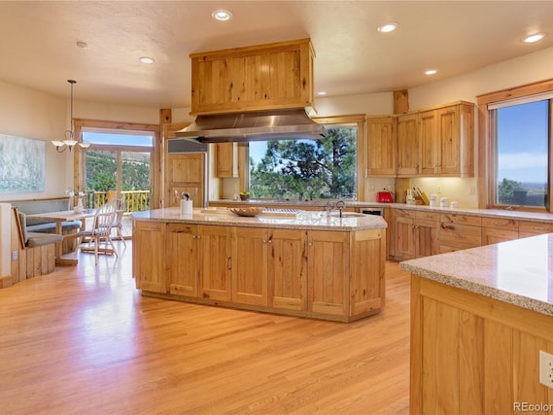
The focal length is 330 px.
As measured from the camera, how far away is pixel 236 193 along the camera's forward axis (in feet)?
21.7

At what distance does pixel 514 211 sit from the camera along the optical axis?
4.27 m

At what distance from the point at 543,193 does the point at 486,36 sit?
2.04m

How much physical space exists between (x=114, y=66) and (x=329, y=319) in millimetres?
4246

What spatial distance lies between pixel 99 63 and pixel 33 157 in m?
2.45

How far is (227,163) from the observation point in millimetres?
6416

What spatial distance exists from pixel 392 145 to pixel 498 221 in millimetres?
2119

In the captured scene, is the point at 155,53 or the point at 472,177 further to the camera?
the point at 472,177

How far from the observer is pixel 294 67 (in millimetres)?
3568

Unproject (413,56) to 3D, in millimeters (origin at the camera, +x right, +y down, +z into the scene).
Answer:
(1722, -1897, 4196)

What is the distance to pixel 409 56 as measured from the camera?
4.19 meters

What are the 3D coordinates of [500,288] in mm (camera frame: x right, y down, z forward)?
(703, 254, 1058)

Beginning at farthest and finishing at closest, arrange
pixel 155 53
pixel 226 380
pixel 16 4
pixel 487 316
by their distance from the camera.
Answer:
1. pixel 155 53
2. pixel 16 4
3. pixel 226 380
4. pixel 487 316

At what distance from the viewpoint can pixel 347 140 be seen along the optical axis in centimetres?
609

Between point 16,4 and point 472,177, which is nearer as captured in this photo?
point 16,4

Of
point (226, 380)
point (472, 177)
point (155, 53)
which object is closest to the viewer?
point (226, 380)

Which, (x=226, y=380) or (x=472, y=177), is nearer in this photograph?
(x=226, y=380)

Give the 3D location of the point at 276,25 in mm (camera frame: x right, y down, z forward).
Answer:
(-3, -1808, 3266)

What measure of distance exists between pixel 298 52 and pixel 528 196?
3.44m

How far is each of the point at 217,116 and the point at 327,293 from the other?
2385mm

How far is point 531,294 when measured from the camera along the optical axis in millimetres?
991

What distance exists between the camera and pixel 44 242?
172 inches

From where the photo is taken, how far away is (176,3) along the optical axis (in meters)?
2.86
